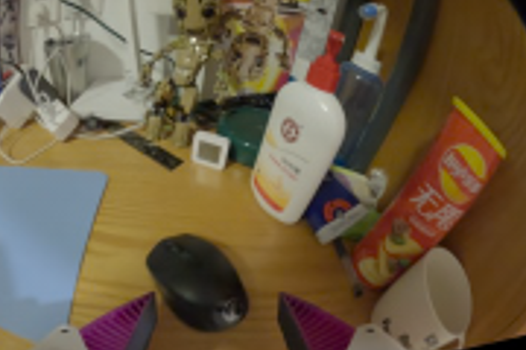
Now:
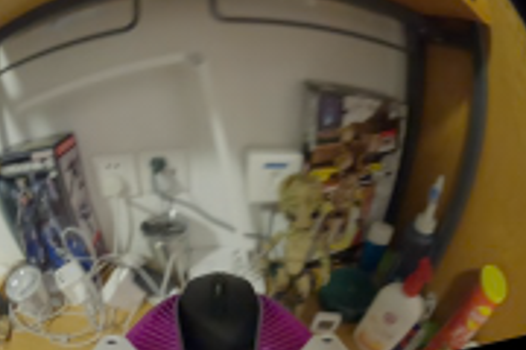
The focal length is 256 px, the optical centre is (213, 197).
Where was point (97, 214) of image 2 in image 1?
[21, 46]
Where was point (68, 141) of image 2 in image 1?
out of view
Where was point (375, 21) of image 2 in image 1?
out of view
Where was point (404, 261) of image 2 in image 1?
hidden
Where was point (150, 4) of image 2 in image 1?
out of view
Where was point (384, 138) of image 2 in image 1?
out of view
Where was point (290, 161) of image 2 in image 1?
out of view
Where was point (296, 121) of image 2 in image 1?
out of view
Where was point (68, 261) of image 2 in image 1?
out of view
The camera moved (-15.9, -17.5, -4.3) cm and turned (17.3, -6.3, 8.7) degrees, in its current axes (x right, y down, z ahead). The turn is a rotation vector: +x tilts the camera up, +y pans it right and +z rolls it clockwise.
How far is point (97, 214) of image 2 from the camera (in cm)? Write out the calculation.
Same point in image 1: (21, 46)
Lens distortion: too large to triangulate
Estimated depth ≈ 50.9 cm
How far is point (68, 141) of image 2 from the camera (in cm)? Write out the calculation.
Same point in image 1: out of view, so can't triangulate
Estimated depth ≈ 40.1 cm
